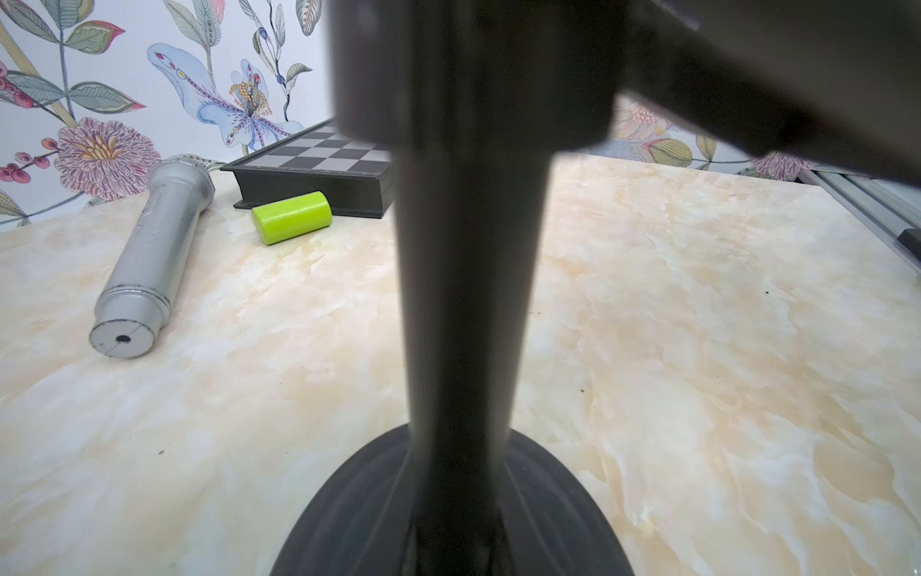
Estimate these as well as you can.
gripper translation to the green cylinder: 6 in to the left; 0 in up; 8 in forward
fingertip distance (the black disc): 2 in
